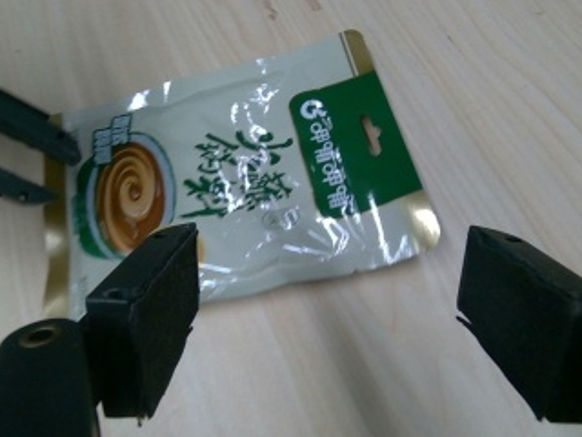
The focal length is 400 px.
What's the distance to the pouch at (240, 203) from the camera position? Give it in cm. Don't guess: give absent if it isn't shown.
19.0 cm
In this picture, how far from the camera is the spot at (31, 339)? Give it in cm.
6.2 cm
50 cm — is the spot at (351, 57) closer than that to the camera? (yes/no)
yes
